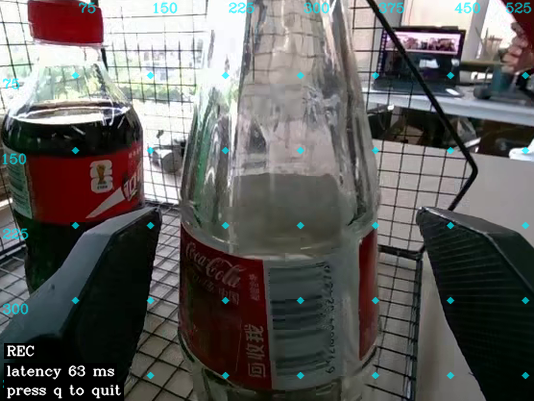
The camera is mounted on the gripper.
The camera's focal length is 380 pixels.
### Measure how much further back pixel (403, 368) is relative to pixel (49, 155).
How much farther pixel (403, 368) is than pixel (49, 155) from the camera: 3.0 centimetres.

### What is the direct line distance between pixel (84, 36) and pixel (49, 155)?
From pixel (84, 36) to pixel (49, 155) it is 5.3 centimetres.

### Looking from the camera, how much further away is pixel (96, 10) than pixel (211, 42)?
Pixel (96, 10) sits deeper in the scene than pixel (211, 42), by 7.1 centimetres.

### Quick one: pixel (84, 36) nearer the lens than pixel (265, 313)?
no

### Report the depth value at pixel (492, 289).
From the look of it, pixel (492, 289) is 7.0 centimetres from the camera.

